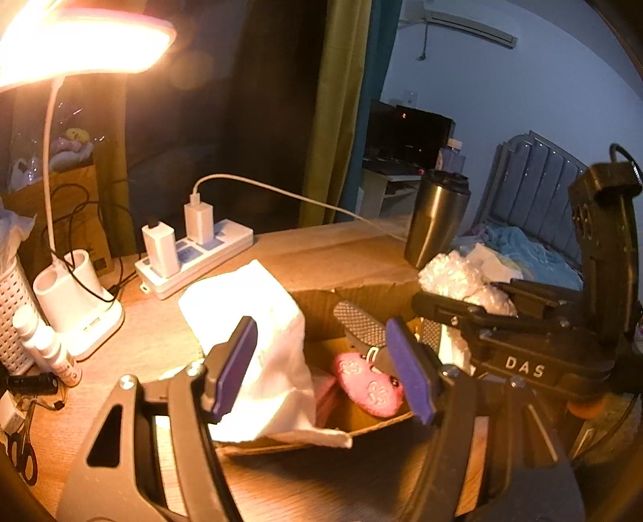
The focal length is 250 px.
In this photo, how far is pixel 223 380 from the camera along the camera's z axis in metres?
0.07

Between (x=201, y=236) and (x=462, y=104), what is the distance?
209.3 centimetres

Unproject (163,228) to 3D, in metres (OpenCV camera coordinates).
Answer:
(-0.184, -0.036, 0.247)

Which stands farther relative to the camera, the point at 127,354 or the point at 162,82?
the point at 162,82

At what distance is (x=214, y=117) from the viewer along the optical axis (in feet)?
1.86

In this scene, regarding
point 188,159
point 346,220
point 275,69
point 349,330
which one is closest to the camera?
point 349,330

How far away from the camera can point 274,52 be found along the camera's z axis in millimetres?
581

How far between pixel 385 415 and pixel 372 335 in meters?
0.07

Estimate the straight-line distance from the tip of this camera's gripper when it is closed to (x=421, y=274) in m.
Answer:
0.08

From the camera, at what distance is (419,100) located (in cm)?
157.1

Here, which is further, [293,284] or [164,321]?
[293,284]

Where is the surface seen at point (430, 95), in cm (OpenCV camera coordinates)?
(89.0, -132.1, 151.4)

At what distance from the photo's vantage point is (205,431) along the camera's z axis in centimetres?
5.2

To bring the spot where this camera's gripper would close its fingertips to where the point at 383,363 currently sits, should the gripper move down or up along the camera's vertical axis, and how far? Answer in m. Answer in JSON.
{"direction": "down", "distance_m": 0.055}

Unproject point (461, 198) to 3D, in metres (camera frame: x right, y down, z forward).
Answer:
(0.218, -0.094, 0.326)

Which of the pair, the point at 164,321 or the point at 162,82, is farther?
the point at 162,82

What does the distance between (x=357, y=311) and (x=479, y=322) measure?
0.13 meters

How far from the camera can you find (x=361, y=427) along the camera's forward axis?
0.17 meters

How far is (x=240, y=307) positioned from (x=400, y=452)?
18.4 cm

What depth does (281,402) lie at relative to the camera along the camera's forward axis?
11.9 centimetres

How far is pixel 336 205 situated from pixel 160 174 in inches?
27.32

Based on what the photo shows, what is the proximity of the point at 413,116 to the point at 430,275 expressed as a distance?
177.8 centimetres

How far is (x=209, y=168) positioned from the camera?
0.63 meters

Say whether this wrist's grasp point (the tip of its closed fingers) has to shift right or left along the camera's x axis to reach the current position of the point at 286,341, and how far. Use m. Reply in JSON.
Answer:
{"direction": "left", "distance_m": 0.024}

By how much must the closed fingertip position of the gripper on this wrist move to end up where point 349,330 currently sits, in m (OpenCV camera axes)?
(0.028, 0.031, 0.092)

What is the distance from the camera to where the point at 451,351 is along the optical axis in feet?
0.51

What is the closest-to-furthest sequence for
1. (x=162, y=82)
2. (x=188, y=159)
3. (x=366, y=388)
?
(x=366, y=388), (x=162, y=82), (x=188, y=159)
